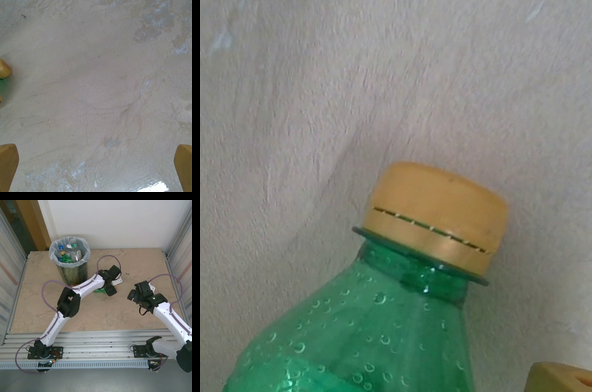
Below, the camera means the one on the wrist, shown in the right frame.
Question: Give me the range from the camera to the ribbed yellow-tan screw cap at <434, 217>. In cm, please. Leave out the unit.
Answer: 8.1

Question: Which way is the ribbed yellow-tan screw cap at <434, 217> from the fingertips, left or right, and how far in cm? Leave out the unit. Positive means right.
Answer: 1.8

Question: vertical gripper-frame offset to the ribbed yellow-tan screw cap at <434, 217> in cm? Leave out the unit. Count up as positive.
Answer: 3.9

